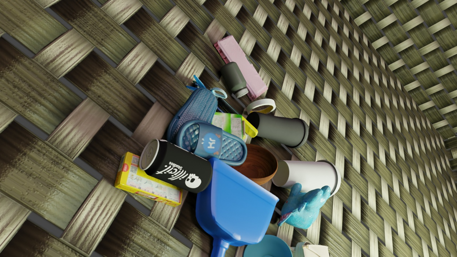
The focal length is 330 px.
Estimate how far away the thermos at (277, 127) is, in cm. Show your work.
Edge pixels: (246, 119), (309, 128)
Real size across the view ≈ 20.9 cm
Apparent size = √((309 - 246)² + (128 - 119)²) = 64 px
Distance = focal length × real size / apparent size = 330 × 20.9 / 64 = 107.8 cm
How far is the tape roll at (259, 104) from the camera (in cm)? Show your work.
Edge pixels: (246, 107), (276, 106)
Real size across the view ≈ 9.6 cm
Apparent size = √((276 - 246)² + (107 - 106)²) = 30 px
Distance = focal length × real size / apparent size = 330 × 9.6 / 30 = 105.6 cm
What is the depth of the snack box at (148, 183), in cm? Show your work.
Edge pixels: (118, 169), (183, 190)
Real size across the view ≈ 14.9 cm
Apparent size = √((183 - 118)² + (190 - 169)²) = 68 px
Distance = focal length × real size / apparent size = 330 × 14.9 / 68 = 72.3 cm
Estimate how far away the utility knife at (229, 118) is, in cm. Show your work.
Edge pixels: (211, 89), (252, 137)
Real size across the view ≈ 19.2 cm
Apparent size = √((252 - 211)² + (137 - 89)²) = 63 px
Distance = focal length × real size / apparent size = 330 × 19.2 / 63 = 100.6 cm
